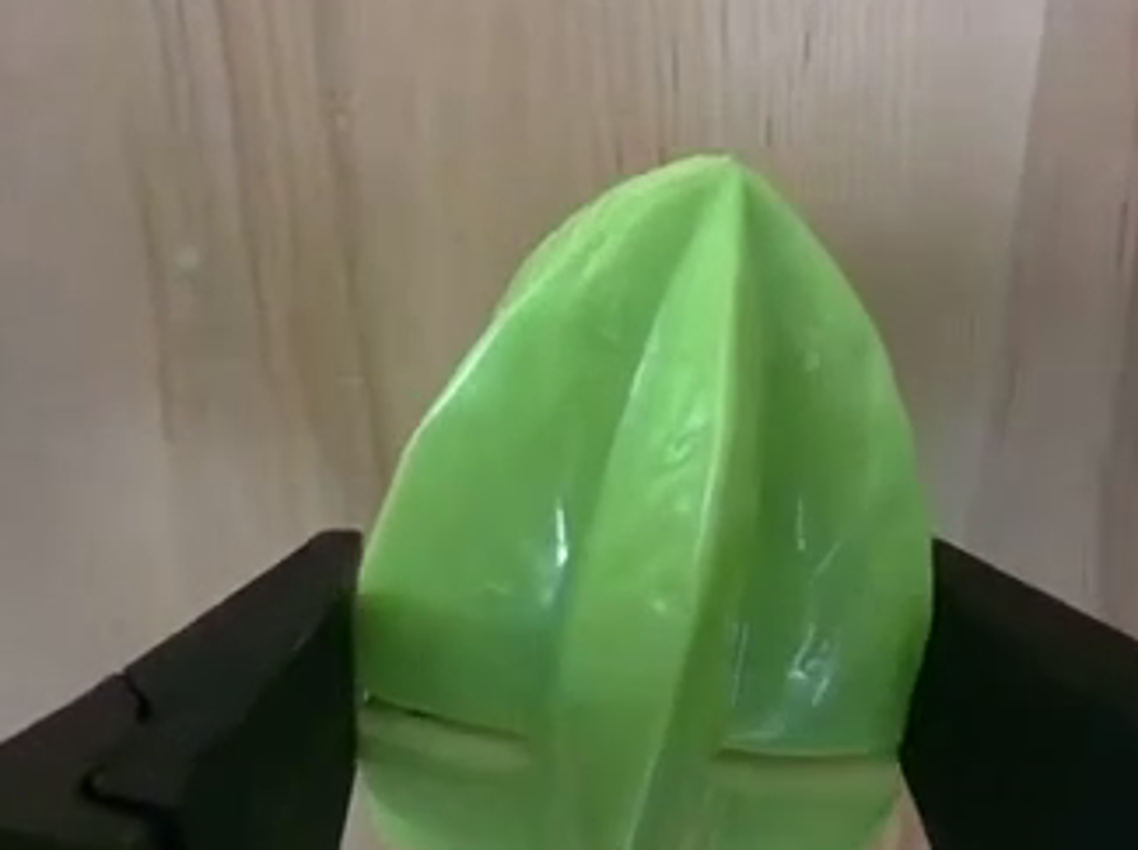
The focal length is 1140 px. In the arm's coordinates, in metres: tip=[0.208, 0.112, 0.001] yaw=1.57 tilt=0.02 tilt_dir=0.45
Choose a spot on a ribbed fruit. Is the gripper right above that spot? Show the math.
Ribbed fruit: at (646, 561)
Spot straight below the gripper: (645, 593)
Error right in the image ≈ -0.002 m
Error up in the image ≈ 0.016 m
Image right, in the arm's axes = (cos(yaw), sin(yaw)) = (cos(1.57), sin(1.57)) = (0.001, 1.000)
Image up, in the arm's axes = (-sin(yaw), cos(yaw)) = (-1.000, 0.001)
Move = error right × image right + error up × image up = -0.002 × (0.001, 1.000) + 0.016 × (-1.000, 0.001) = (-0.016, -0.002) m
Goal = tip + move = (0.208, 0.112) + (-0.016, -0.002) = (0.192, 0.110) m
Length of the move = √((-0.016)² + (-0.002)²) = 0.016 m
Lined up (within 0.02 m)? 0.016 < 0.02, so yes
